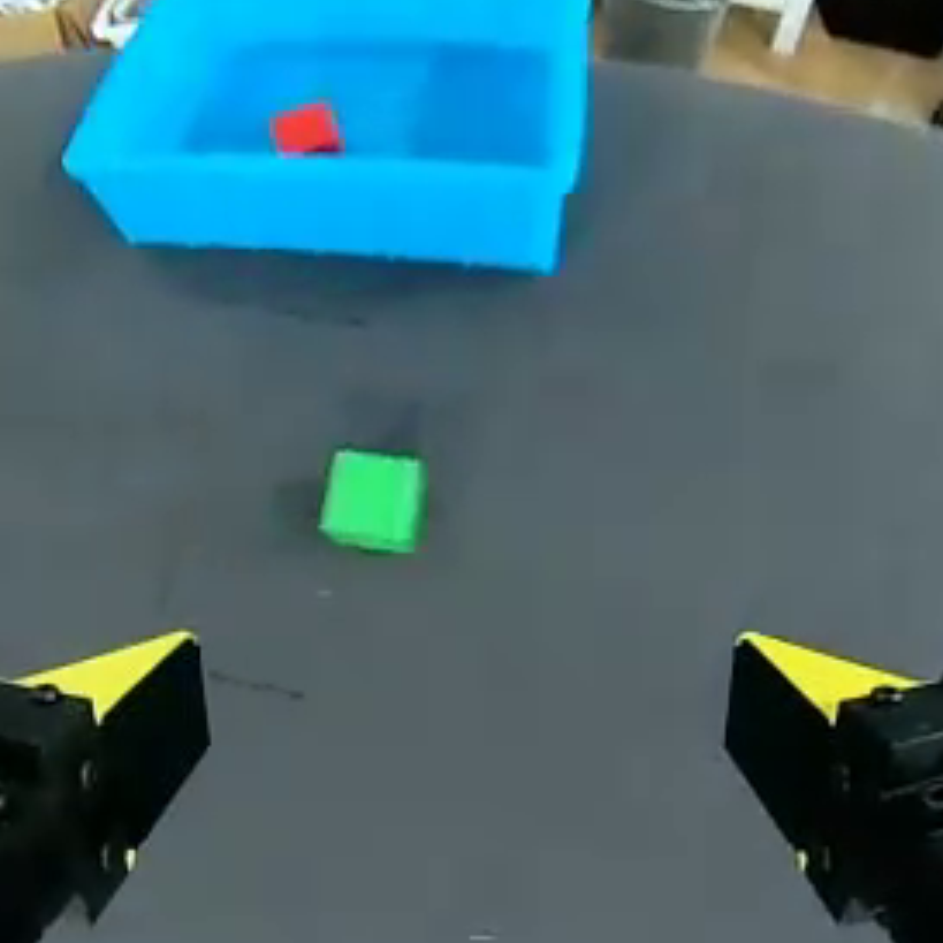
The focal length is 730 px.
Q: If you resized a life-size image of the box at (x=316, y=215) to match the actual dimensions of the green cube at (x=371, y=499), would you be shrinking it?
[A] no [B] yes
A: B
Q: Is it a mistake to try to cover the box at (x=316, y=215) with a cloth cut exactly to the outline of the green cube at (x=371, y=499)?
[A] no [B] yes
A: B
